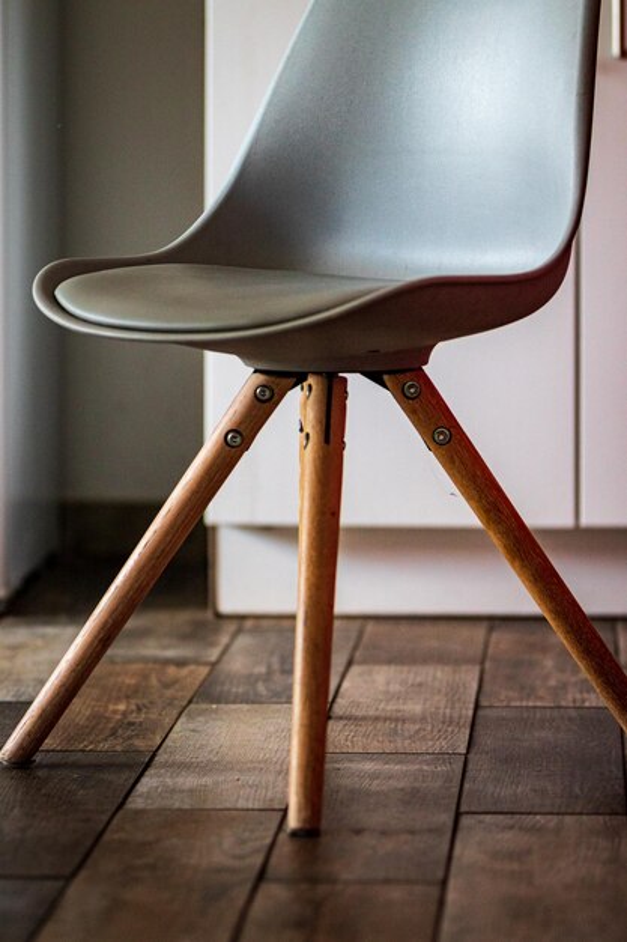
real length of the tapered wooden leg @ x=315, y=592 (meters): 0.38
